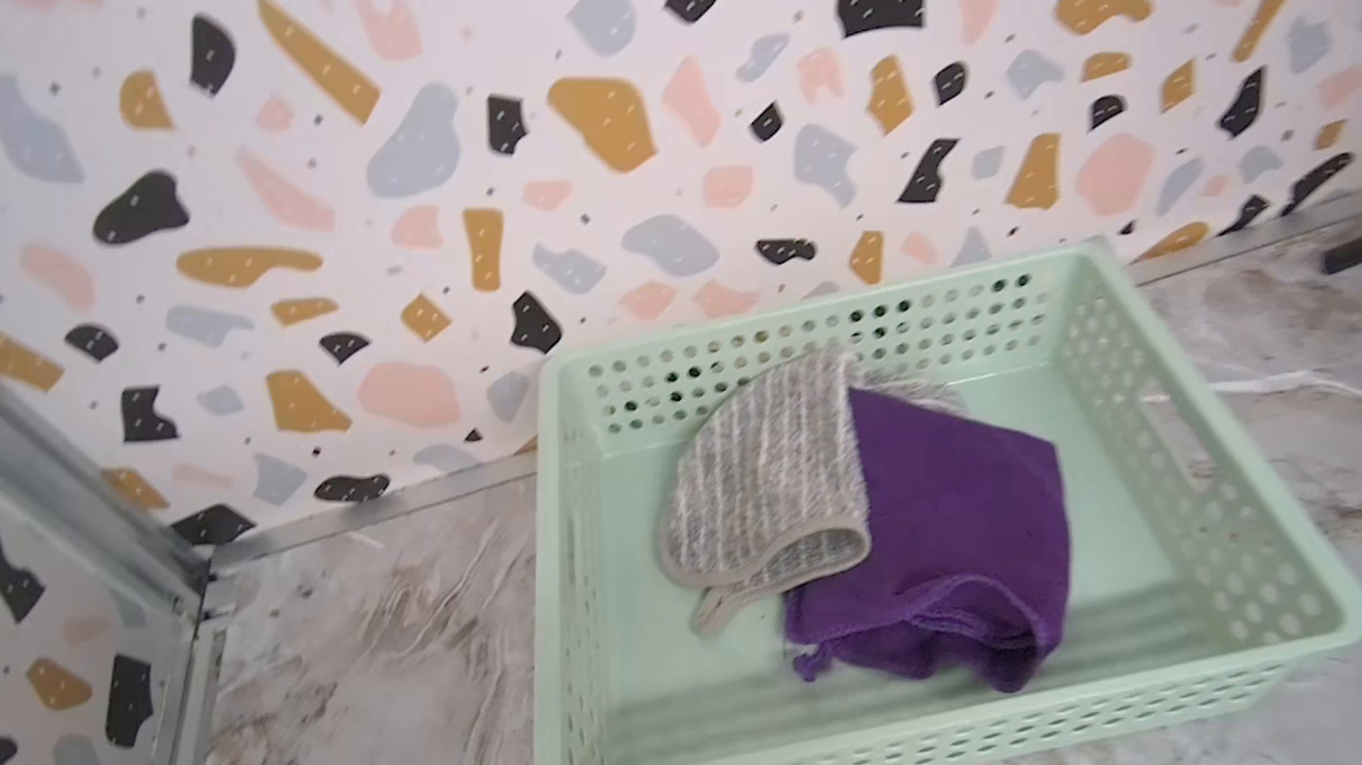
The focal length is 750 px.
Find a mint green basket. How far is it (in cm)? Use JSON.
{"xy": [687, 728], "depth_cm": 38.2}
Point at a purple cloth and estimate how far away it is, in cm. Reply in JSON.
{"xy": [954, 594], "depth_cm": 37.1}
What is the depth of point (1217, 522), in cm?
35.8
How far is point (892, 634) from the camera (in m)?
0.383
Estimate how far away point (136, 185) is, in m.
0.358
